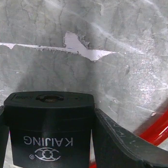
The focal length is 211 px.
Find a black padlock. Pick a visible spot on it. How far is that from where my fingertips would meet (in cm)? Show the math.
Where the fingertips would meet: pixel (52, 112), depth: about 14.9 cm
Black padlock: pixel (48, 130), depth: about 12.7 cm
Ahead = object depth - fingertip depth = 12.7 - 14.9 = -2.2 cm
Right of the fingertips: about -0.1 cm
Down from the fingertips: about 0.8 cm
Total distance = sqrt(ahead^2 + right^2 + down^2) = sqrt((-2.2)^2 + (-0.1)^2 + 0.8^2) = 2.3 cm
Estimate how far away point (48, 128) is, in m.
0.126
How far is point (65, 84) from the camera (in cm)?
14.8
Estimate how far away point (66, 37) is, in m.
0.137
